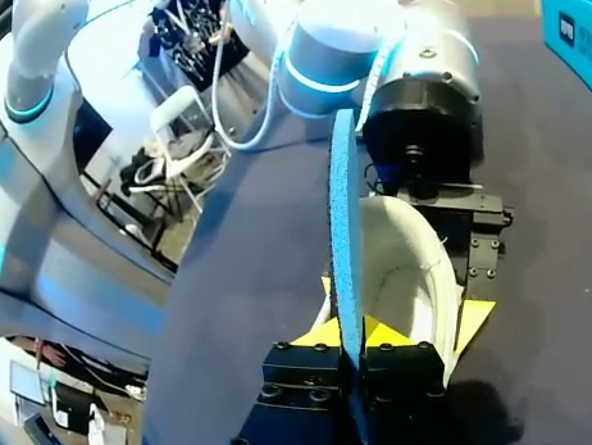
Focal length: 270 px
Along the viewing direction, how far away is the surface at [160, 269]? Use centimeters.
~73.9 centimeters
What is the depth value of the surface at [187, 196]? Use centimeters.
~233.9 centimeters
I'm trying to figure out how much farther back the surface at [186, 304] is than the surface at [399, 393]. Any idea? Use centimeters.
~27.6 centimeters
Which sits in front relative to the camera, the surface at [299, 44] or the surface at [319, 340]?
The surface at [319, 340]
Quick one: depth of the surface at [185, 103]? Use centimeters.
~171.3 centimeters
Please compute the straight-line distance between the surface at [299, 44] and the surface at [160, 269]. Use centimeters.
~72.0 centimeters
